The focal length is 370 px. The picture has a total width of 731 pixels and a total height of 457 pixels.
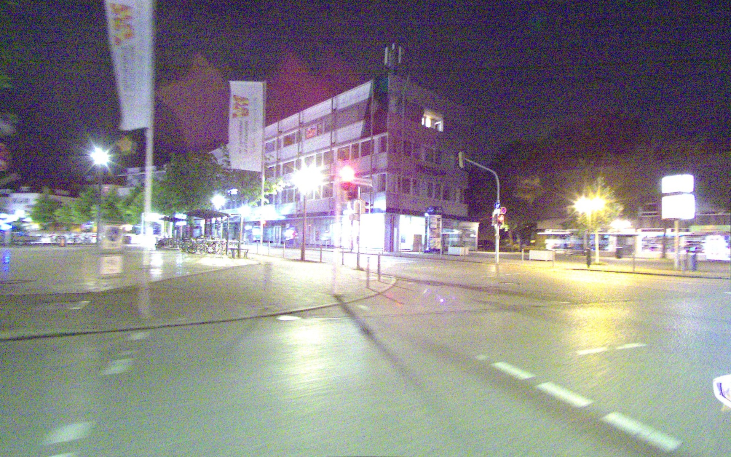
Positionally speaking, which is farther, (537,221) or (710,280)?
(537,221)

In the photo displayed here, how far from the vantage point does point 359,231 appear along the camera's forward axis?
1650 inches

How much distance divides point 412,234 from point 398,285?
26930 mm

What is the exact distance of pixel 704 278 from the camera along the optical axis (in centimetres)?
1603

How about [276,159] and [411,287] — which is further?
[276,159]

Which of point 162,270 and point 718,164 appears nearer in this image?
point 162,270

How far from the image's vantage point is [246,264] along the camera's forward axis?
15.2 m

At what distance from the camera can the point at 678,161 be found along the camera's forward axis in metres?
31.7

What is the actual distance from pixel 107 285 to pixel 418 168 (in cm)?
3154

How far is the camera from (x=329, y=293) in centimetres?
950

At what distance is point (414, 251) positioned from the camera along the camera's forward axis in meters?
31.6

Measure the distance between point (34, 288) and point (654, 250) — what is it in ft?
165

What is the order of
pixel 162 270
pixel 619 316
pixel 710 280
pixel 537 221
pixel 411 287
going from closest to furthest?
pixel 619 316 < pixel 411 287 < pixel 162 270 < pixel 710 280 < pixel 537 221

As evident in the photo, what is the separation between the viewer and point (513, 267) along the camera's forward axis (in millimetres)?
19211

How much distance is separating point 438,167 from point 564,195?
43.9 feet

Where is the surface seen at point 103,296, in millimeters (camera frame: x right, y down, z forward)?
(-5625, 1337, 7961)

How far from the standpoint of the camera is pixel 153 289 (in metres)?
9.08

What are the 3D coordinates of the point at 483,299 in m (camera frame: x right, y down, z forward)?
(2.92, 1.66, 9.52)

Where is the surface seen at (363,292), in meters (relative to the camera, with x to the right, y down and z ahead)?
(-0.14, 1.55, 9.91)

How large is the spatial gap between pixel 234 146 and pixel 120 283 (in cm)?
865

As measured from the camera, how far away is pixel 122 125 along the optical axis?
10.4 metres

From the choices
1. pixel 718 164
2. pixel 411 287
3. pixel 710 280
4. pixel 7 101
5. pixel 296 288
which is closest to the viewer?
pixel 7 101

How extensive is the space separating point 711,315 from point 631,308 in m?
1.35
